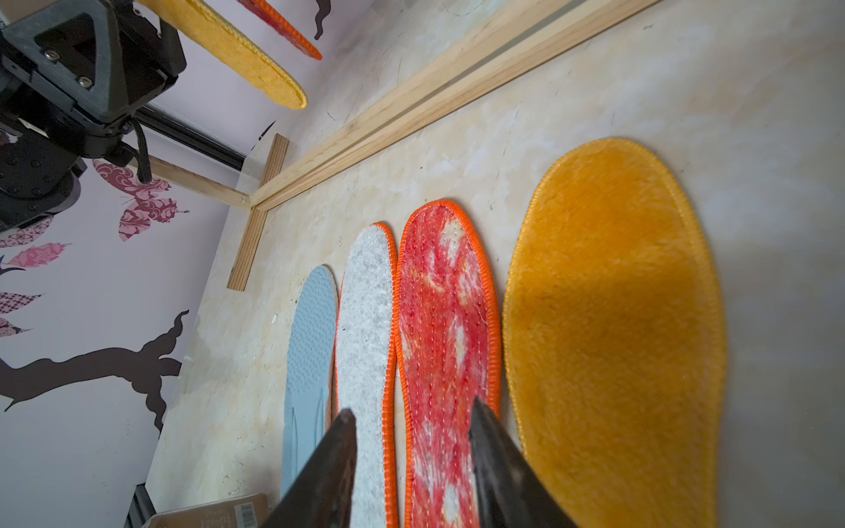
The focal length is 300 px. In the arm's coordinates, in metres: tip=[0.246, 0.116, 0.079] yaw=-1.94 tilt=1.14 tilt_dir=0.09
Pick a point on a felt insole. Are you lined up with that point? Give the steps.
Felt insole: pixel (614, 327)
Where the gripper would land, going straight down: (509, 424)
Error right in the picture ≈ 0.052 m
Error up in the picture ≈ 0.032 m
Picture right, in the arm's axes = (cos(yaw), sin(yaw)) = (cos(-1.94), sin(-1.94)) = (-0.361, -0.933)
Picture up, in the arm's axes = (-sin(yaw), cos(yaw)) = (0.933, -0.361)
Move = error right * picture right + error up * picture up = 0.052 * (-0.361, -0.933) + 0.032 * (0.933, -0.361) = (0.011, -0.060) m
Target = tip + move = (0.246, 0.116) + (0.011, -0.060) = (0.257, 0.056) m
Length of the move = sqrt(0.011^2 + (-0.060)^2) = 0.061 m
Lined up (within 0.02 m)? 0.061 >= 0.02, so no
